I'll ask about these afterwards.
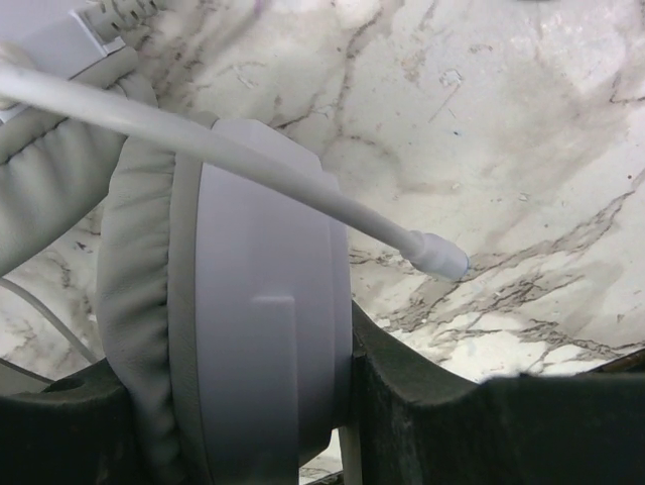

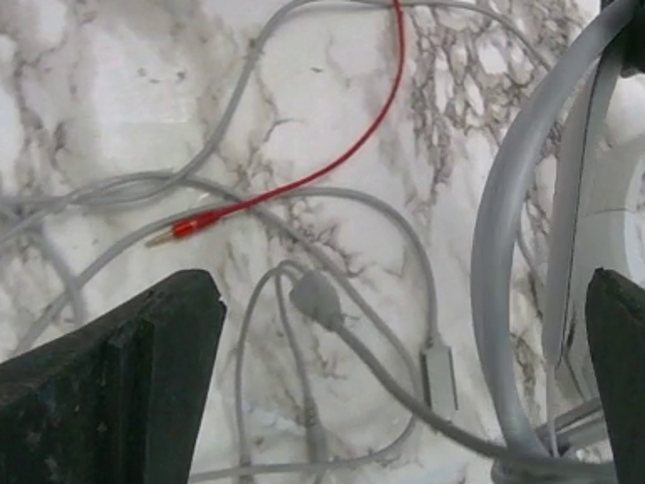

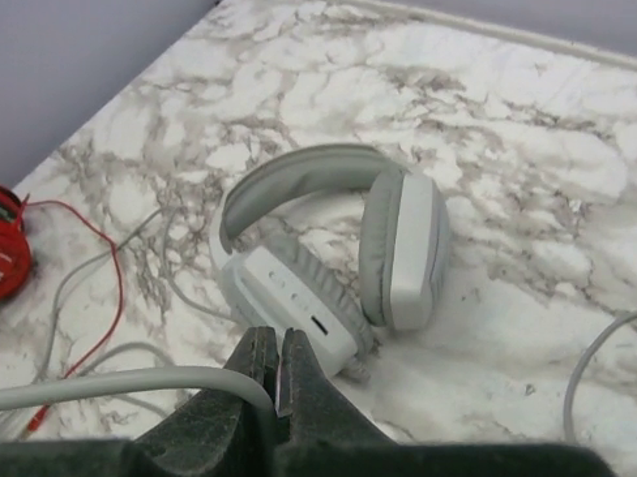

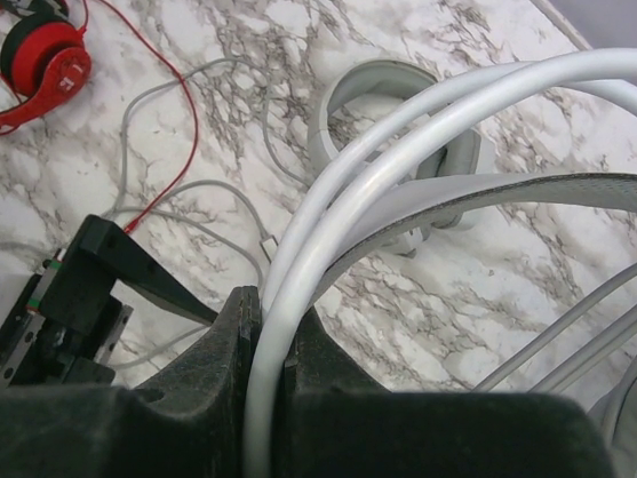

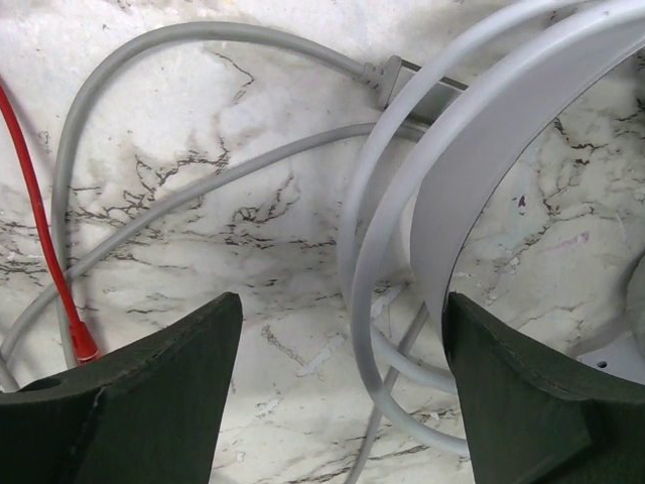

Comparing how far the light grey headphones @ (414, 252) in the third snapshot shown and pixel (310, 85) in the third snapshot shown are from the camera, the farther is pixel (310, 85) in the third snapshot shown.
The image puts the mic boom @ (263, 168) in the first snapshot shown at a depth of 0.090 metres.
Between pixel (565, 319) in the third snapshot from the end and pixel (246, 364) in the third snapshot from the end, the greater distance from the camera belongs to pixel (565, 319) in the third snapshot from the end.
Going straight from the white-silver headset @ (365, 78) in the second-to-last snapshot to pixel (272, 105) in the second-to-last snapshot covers 0.110 metres.
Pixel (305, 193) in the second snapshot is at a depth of 0.410 metres.
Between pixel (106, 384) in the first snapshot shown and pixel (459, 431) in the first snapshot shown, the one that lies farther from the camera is pixel (106, 384) in the first snapshot shown.
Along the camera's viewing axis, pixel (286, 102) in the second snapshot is 0.416 metres out.
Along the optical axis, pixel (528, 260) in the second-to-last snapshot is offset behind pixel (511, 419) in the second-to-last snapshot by 0.548 metres.
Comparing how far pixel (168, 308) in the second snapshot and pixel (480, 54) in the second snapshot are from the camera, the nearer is pixel (168, 308) in the second snapshot.
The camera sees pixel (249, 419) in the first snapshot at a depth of 0.086 metres.
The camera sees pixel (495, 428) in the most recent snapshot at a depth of 0.088 metres.
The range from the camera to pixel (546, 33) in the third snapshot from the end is 0.558 metres.
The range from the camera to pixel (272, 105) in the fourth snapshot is 0.572 metres.
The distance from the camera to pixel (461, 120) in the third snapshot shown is 0.525 metres.
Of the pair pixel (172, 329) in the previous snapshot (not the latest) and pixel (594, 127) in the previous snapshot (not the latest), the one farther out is pixel (594, 127) in the previous snapshot (not the latest).
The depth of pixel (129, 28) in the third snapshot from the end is 0.805 metres.
